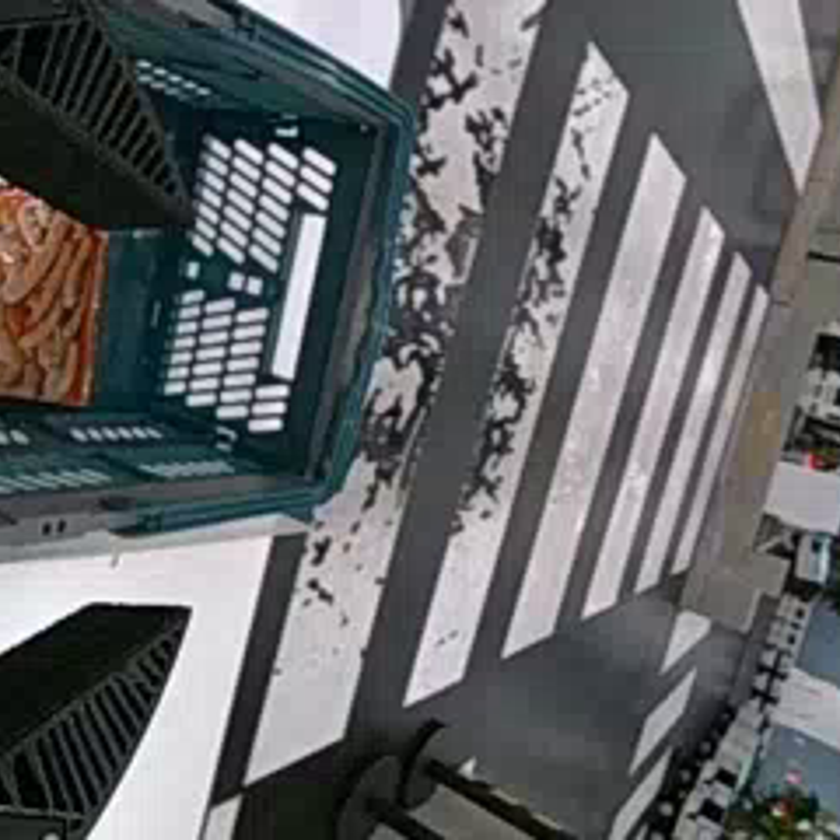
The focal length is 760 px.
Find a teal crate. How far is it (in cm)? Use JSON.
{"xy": [208, 442], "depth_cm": 43.4}
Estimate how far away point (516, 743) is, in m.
3.69
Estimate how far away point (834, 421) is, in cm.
860.6
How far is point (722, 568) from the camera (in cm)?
655.1
